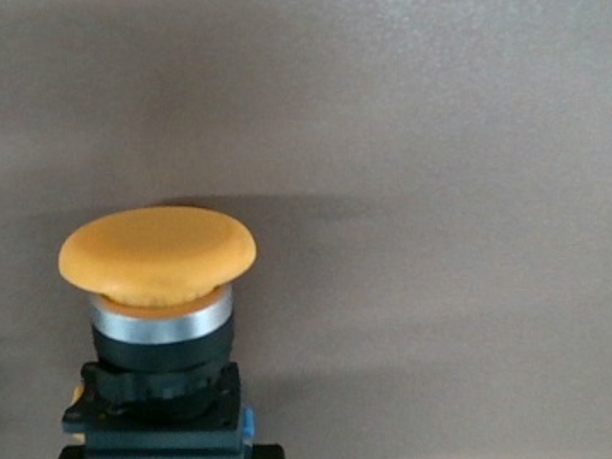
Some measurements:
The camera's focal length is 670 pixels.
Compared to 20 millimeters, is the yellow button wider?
Yes.

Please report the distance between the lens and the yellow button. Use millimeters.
130

